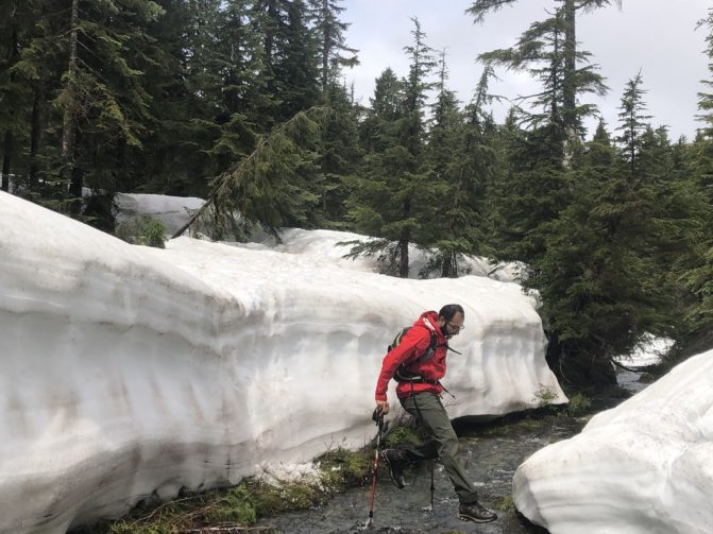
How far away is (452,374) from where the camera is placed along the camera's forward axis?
1260cm

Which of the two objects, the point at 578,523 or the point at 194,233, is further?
the point at 194,233

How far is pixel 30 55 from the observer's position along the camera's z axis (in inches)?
593

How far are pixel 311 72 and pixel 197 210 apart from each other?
1204 cm

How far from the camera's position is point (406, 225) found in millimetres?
18232

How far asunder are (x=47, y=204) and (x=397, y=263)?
10539 mm

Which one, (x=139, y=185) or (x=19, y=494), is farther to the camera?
(x=139, y=185)

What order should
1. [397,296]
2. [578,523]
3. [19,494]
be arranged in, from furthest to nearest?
[397,296], [578,523], [19,494]

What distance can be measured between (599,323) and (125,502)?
13429 mm

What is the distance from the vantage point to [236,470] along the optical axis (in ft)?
26.4

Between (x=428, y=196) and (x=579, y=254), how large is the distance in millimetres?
4826

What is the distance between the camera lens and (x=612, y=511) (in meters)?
6.16

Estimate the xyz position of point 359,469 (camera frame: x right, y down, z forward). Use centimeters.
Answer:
(6, 310, 935)

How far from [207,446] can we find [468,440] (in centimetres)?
649

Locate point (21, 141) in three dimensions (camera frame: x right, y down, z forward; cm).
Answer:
(-1031, -389, 1945)

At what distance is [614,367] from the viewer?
67.9 ft

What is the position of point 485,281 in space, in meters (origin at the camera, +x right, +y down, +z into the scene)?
(3.69, 0.42, 17.22)

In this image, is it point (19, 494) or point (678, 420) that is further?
point (678, 420)

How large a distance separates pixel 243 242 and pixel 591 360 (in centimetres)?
1133

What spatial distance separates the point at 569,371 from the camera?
60.7 feet

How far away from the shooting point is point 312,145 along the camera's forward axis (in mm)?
26039

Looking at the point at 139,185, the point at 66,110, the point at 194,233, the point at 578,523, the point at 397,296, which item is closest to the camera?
the point at 578,523

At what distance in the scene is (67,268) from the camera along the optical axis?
5862 millimetres
